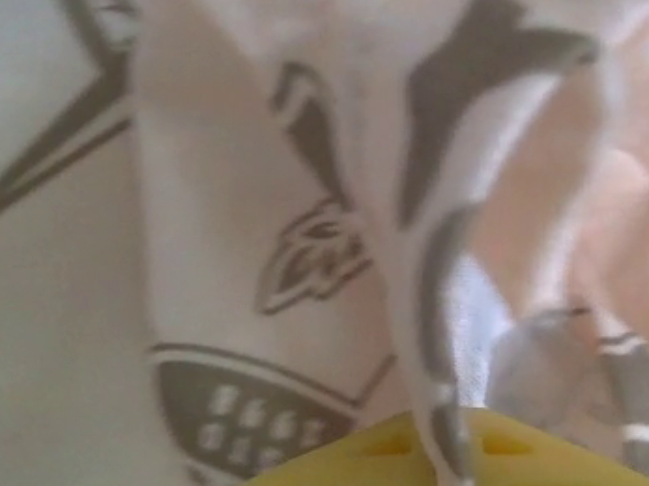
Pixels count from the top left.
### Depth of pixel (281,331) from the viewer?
Approximately 11.1 centimetres.

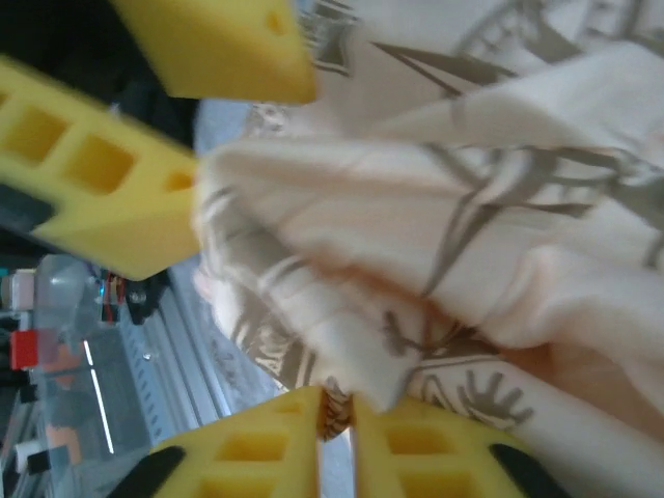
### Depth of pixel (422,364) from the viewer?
Approximately 8.4 centimetres.

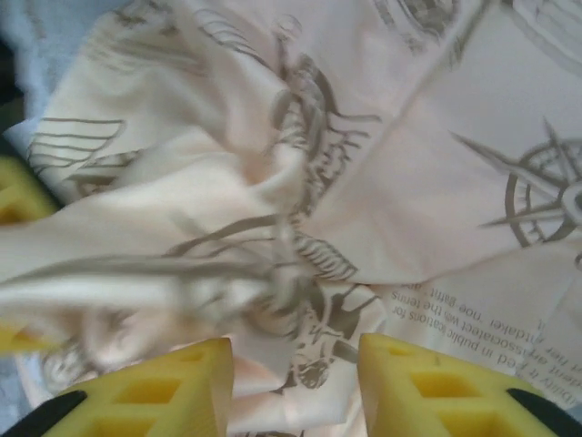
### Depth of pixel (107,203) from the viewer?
Approximately 9.8 centimetres.

